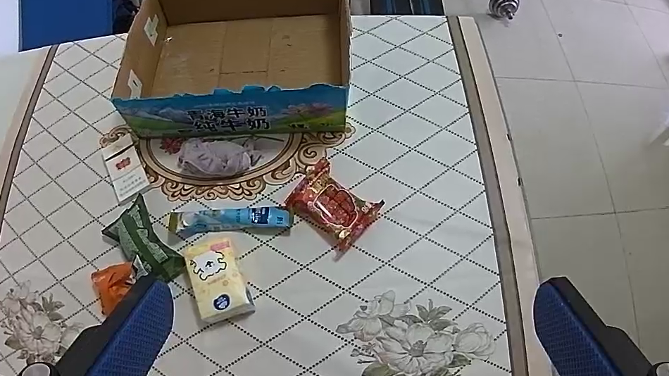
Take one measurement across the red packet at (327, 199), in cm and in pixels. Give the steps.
Actual size ≈ 10.6 cm
Edges: (303, 178), (363, 231)
Size in the image = √((363 − 303)² + (231 − 178)²) = 80 px
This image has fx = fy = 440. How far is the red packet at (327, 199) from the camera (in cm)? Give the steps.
Depth = focal length × actual size / size in the image = 440 × 10.6 / 80 = 58.3 cm
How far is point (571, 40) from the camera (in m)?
1.76
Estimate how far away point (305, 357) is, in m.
0.49
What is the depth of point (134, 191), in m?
0.58
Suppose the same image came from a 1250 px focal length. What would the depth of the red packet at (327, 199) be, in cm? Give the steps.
Depth = focal length × actual size / size in the image = 1250 × 10.6 / 80 = 165.6 cm
